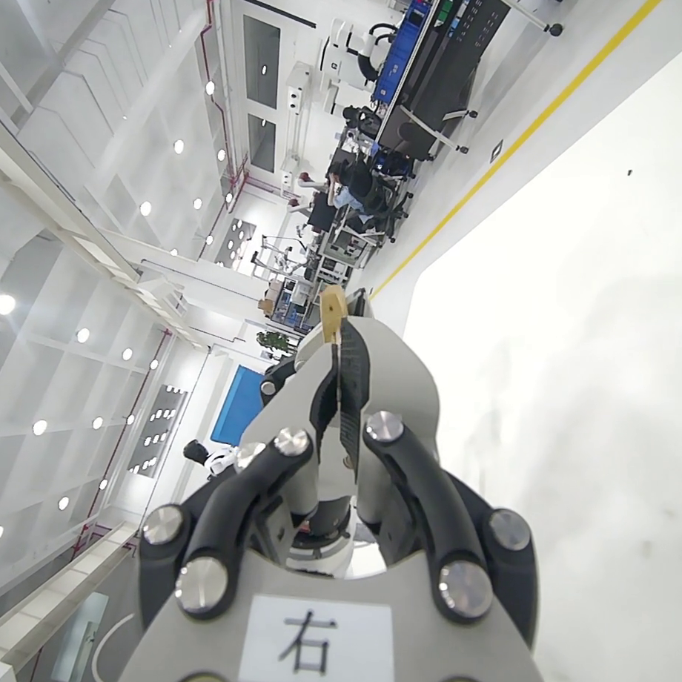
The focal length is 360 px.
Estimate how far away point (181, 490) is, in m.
5.707
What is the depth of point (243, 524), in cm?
7.2
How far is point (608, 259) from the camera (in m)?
0.246
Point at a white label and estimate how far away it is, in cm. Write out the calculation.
Position in the image: (300, 643)
Edge pixels: (245, 639), (393, 652)
Span in pixels = sqrt((393 - 245)**2 + (652 - 639)**2) = 149 px
Physical span ~ 2.3 cm
Depth = focal length * physical span / span in pixels = 360 * 2.3 / 149 = 5.6 cm
